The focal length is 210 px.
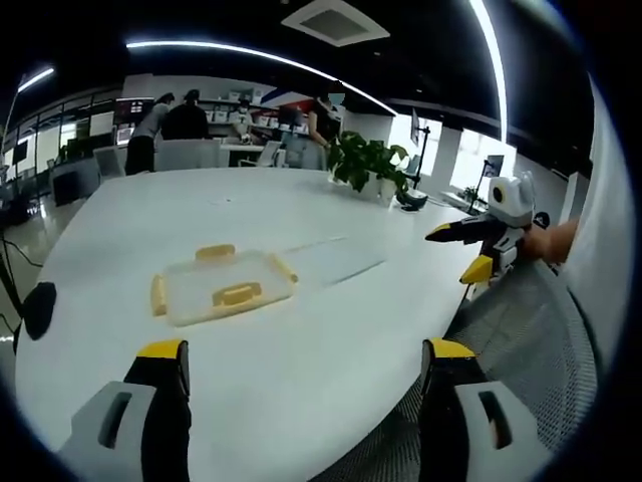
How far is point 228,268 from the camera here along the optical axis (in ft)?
0.98

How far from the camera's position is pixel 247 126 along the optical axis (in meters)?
4.49

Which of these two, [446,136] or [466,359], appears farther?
[446,136]

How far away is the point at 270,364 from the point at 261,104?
5760mm

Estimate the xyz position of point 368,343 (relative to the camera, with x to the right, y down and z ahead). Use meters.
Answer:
(0.063, 0.117, 0.225)

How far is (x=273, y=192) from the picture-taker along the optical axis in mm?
728

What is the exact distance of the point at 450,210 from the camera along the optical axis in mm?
1278

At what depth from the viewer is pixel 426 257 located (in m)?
0.48

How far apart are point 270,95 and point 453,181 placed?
5.28m

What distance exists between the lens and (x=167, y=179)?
720 mm

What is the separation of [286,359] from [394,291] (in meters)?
0.22

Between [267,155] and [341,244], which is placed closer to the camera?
[341,244]

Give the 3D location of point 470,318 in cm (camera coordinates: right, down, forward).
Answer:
(27.1, 13.0, 27.9)

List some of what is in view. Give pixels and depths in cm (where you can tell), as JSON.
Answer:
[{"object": "potted plant", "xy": [364, 161], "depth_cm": 80.4}, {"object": "clear plastic container", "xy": [223, 288]}, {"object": "white table", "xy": [301, 382], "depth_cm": 16.9}]

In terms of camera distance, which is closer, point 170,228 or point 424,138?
point 170,228

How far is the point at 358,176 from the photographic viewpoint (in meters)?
0.85

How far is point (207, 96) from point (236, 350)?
5564mm

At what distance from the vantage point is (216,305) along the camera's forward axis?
0.22 m
